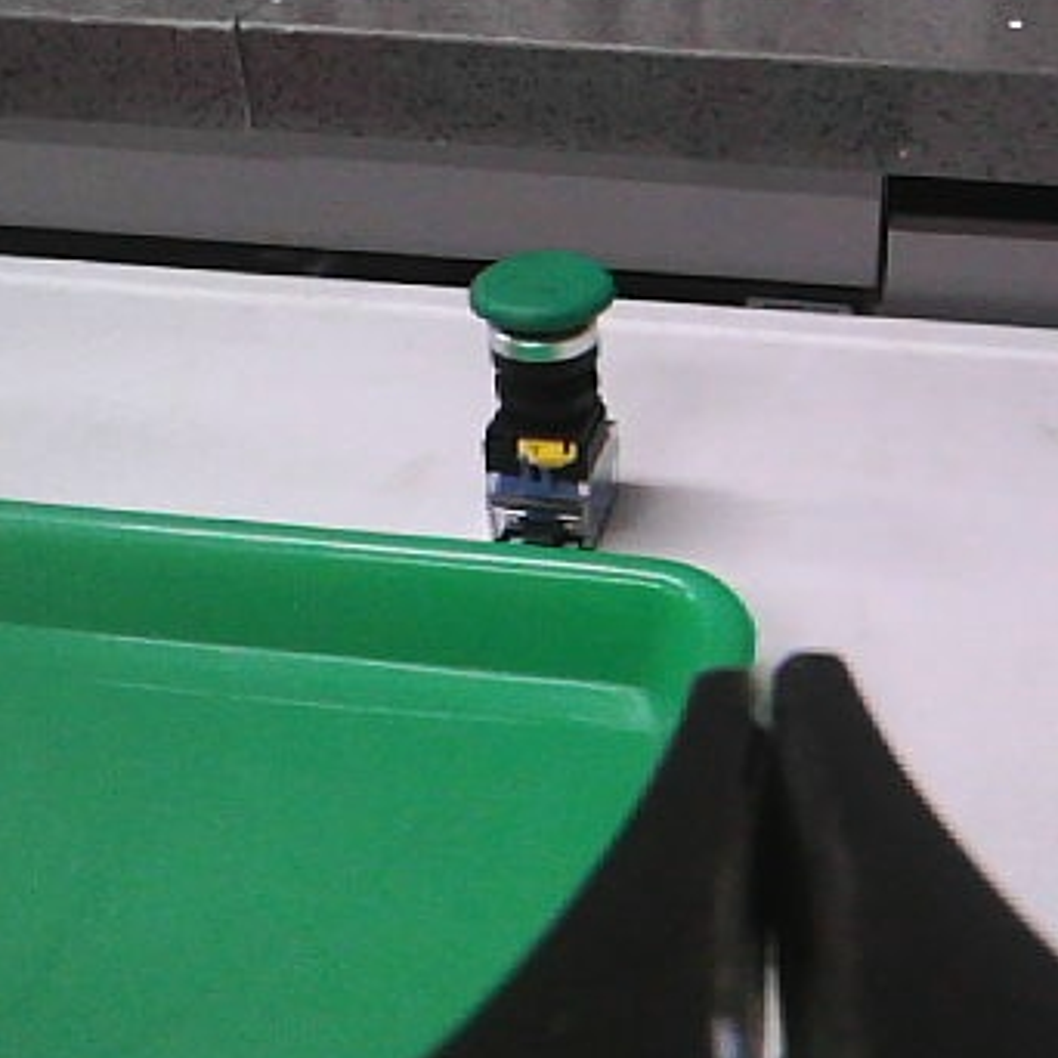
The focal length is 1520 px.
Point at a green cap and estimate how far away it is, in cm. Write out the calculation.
Pixel: (539, 292)
Endpoints: (471, 293), (614, 293)
Apparent size = 614 - 471 = 143 px
Real size ≈ 3.7 cm
Depth = focal length · real size / apparent size = 1520 · 3.7 / 143 = 39.3 cm
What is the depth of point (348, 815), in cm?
33.9
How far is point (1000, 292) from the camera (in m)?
0.55
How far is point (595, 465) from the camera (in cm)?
41.5
